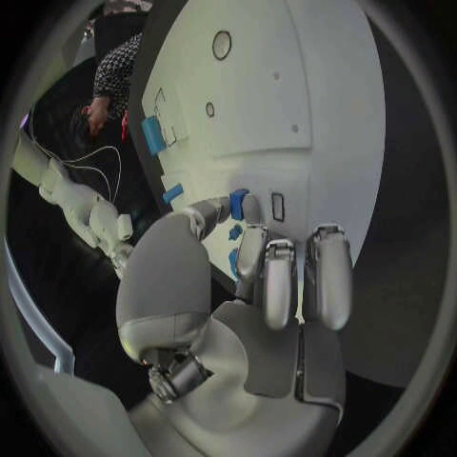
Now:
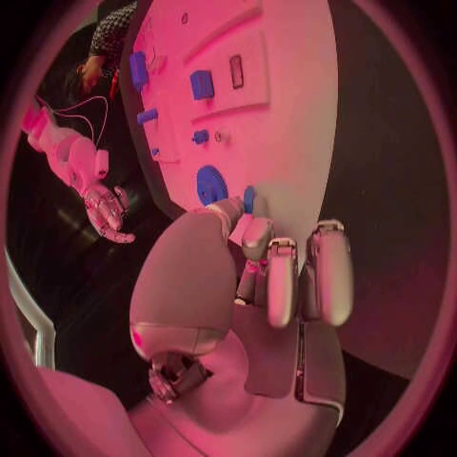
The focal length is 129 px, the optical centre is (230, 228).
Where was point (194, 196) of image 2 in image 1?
[224, 261]
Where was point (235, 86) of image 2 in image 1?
[276, 216]
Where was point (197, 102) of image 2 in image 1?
hidden
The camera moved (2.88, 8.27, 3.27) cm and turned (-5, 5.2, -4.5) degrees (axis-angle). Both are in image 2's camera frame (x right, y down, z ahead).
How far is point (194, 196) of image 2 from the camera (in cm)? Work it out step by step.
In image 1: (224, 261)
Lens distortion: too large to triangulate
Estimated depth ≈ 24.9 cm
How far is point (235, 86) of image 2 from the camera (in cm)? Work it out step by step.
In image 1: (276, 216)
Lens distortion: too large to triangulate
Estimated depth ≈ 8.7 cm
